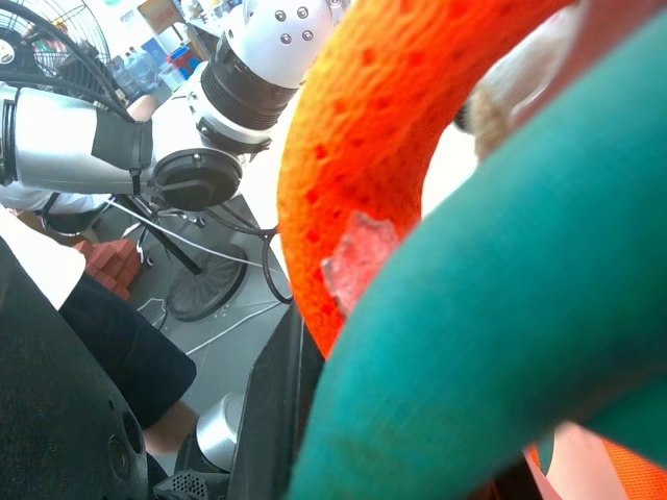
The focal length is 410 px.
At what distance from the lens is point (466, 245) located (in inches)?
2.14

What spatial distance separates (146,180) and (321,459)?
0.271m

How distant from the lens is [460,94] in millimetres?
66

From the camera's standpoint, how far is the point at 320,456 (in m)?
0.064

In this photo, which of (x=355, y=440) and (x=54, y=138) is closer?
(x=355, y=440)

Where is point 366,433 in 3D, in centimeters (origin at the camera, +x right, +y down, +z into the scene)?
(0.6, 2.7, 6.0)

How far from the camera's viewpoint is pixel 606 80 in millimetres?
47

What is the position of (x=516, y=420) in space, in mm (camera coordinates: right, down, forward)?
(27, 25, 58)

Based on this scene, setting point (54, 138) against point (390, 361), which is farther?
point (54, 138)

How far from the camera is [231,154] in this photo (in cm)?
27.9

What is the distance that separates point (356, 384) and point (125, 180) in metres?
0.279

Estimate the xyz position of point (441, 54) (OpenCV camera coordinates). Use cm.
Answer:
(1.7, -2.9, 6.1)

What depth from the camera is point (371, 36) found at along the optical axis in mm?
61

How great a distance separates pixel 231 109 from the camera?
0.254m

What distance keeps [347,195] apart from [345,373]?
0.091 feet

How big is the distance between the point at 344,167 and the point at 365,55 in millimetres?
17

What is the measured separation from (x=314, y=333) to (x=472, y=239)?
0.102 feet

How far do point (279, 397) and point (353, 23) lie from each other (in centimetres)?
6.1

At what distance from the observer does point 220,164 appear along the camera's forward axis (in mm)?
277

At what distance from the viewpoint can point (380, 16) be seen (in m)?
0.060
